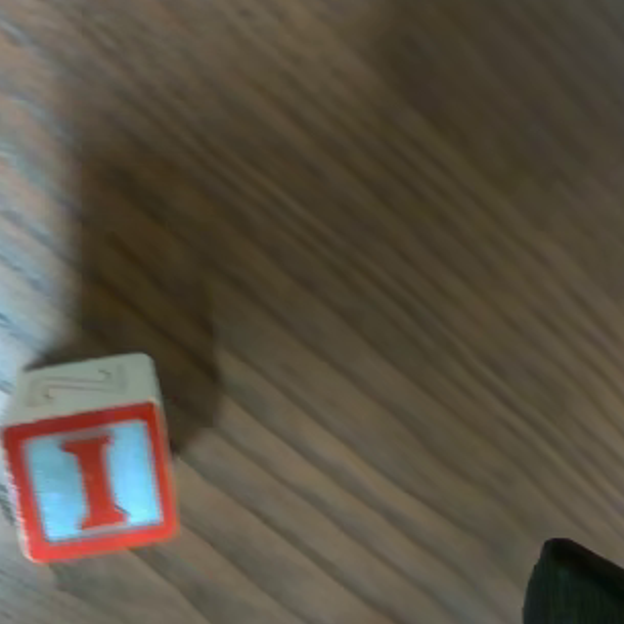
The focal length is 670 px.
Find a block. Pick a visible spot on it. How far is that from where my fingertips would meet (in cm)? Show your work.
Where the fingertips would meet: pixel (212, 573), depth ≈ 9.5 cm
Block: pixel (86, 453), depth ≈ 12.3 cm
Forward = object depth - fingertip depth = 12.3 - 9.5 = 2.8 cm
Right of the fingertips ≈ -2.3 cm
Down from the fingertips ≈ -1.2 cm
Distance = √(forward² + right² + down²) = √(2.8² + (-2.3)² + (-1.2)²) = 3.8 cm
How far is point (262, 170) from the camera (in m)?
0.15
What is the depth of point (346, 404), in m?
0.16
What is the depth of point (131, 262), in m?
0.15
